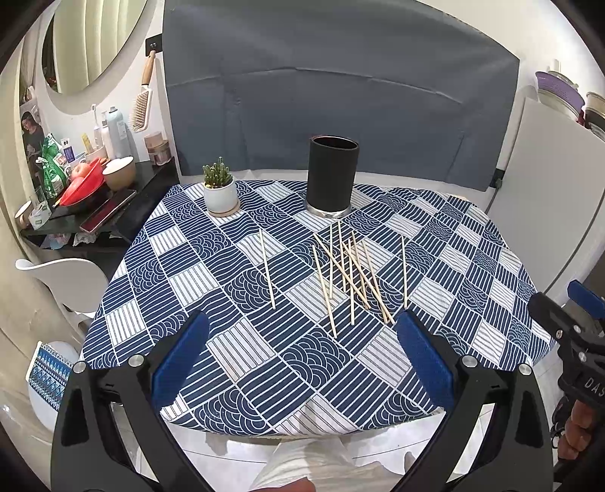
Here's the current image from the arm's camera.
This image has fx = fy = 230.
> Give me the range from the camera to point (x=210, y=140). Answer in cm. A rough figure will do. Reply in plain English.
About 61 cm.
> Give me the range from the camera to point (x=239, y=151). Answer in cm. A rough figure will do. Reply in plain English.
About 64 cm.
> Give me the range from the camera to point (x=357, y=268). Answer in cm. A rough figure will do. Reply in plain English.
About 41 cm.
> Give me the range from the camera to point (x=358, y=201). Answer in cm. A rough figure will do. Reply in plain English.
About 59 cm.
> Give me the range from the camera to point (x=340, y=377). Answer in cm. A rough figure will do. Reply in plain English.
About 27 cm.
